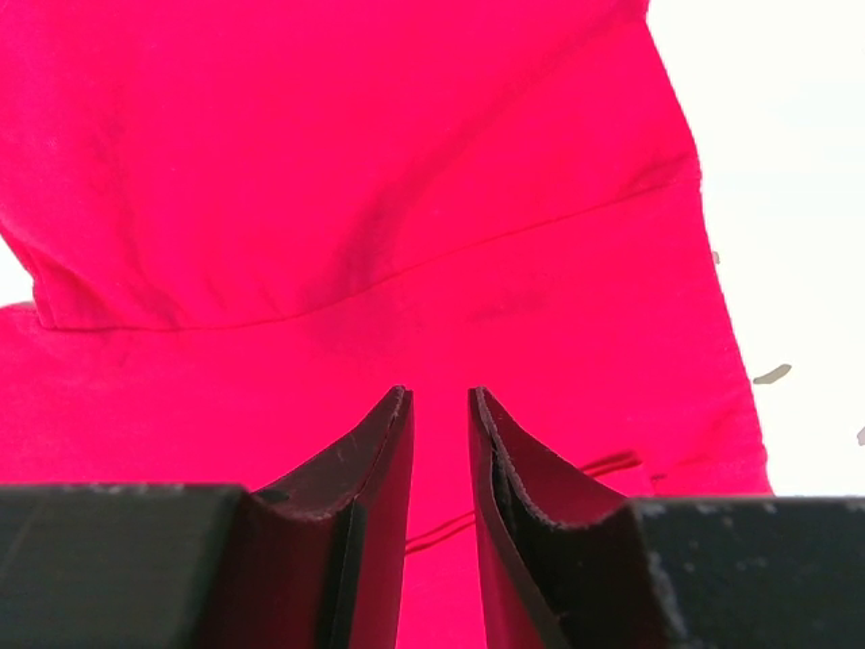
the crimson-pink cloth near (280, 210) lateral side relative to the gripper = left
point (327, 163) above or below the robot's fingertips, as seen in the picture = above
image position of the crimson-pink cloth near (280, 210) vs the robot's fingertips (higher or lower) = higher
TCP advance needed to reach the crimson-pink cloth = 5.0 cm
